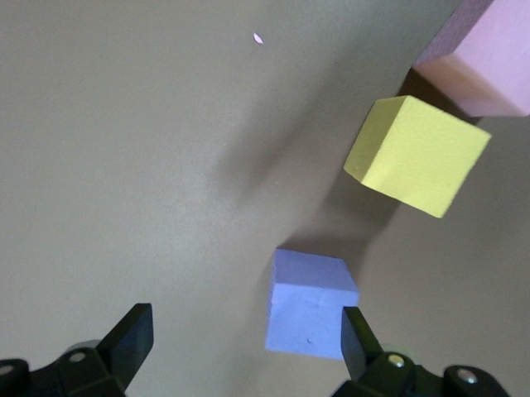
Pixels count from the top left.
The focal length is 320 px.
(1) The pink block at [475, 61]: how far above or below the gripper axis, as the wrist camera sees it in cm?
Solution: Offset is 14.3 cm up.
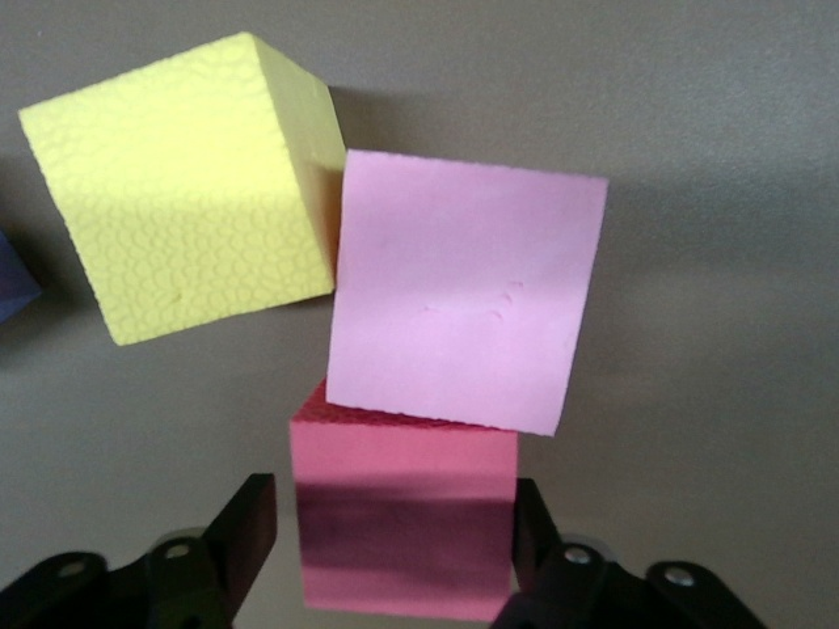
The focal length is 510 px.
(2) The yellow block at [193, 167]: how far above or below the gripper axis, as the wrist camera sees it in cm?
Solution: Offset is 10.1 cm up.
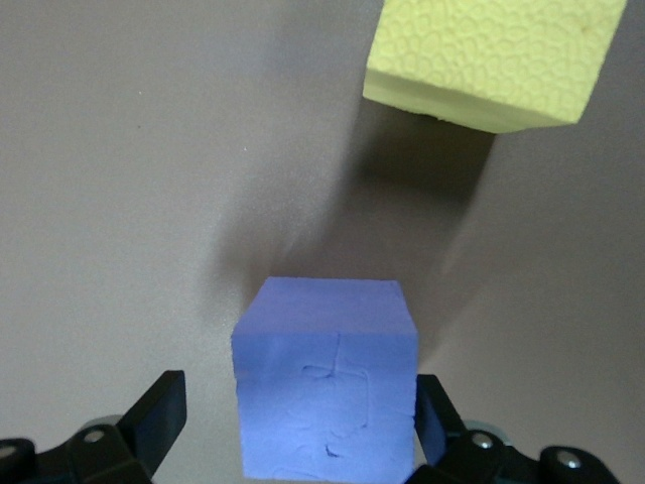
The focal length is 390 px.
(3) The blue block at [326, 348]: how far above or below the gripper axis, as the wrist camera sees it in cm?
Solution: Offset is 3.1 cm up.
